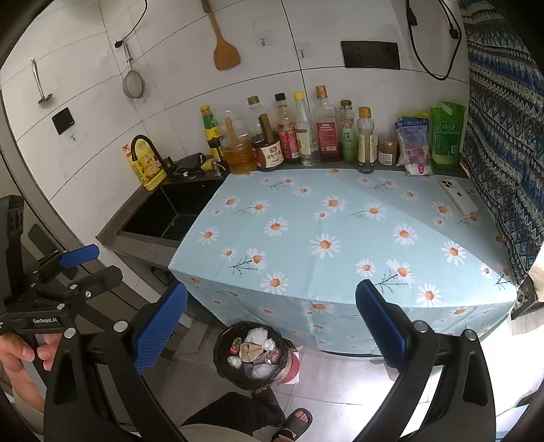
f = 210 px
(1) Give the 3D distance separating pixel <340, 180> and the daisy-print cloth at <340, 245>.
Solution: 238 millimetres
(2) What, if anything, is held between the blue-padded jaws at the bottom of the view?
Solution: Nothing; the jaws are empty.
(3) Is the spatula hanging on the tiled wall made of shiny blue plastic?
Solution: No, it is brown and looks wooden.
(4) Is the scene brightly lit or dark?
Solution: Brightly lit.
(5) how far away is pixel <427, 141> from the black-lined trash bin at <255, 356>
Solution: 904 millimetres
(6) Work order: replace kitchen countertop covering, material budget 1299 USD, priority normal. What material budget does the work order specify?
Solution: The work order specifies a material budget of 1299 USD.
